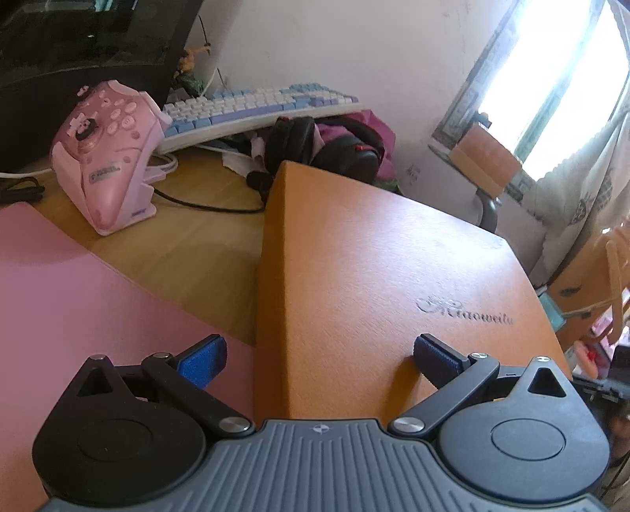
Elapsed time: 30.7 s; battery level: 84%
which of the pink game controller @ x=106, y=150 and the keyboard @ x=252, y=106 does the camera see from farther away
The keyboard
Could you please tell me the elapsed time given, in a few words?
30.7 seconds
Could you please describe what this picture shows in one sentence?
A gripper is positioned around an orange-brown box on a desk, with a pink game controller, a keyboard, headphones and a pink mat nearby.
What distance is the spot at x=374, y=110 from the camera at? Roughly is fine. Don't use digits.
Sixty centimetres
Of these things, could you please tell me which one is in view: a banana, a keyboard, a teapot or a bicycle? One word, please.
Keyboard
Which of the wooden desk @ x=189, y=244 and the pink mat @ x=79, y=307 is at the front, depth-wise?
The pink mat
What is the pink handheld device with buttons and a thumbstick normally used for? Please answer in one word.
Gaming
